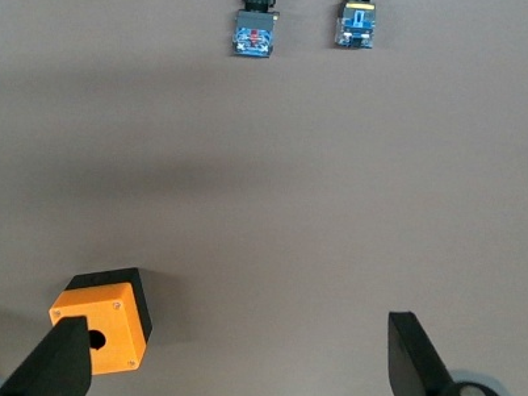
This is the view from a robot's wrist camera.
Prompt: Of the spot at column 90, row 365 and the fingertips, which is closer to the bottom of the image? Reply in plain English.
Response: The spot at column 90, row 365 is nearer the bottom of the image than the fingertips.

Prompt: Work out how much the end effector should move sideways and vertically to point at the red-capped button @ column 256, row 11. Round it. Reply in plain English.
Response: The planar move that aligns the end effector with the red-capped button @ column 256, row 11 is 0 cm to the right and 14 cm up.

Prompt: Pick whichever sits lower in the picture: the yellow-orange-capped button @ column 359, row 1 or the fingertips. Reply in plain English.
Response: The fingertips are lower in the picture.

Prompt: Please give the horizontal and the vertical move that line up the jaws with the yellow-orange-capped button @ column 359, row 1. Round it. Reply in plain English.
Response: Aligning the claw with the yellow-orange-capped button @ column 359, row 1 in the tool frame takes 9 cm to the right and 14 cm up.

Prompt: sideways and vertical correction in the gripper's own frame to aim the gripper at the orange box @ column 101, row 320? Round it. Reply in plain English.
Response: The sideways and vertical offset from the gripper's axis to the orange box @ column 101, row 320 is 15 cm to the left and 15 cm down.

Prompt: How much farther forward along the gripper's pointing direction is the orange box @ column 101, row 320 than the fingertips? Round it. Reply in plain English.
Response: In the gripper's forward direction, the gap from the tips to the orange box @ column 101, row 320 measures 30 cm.

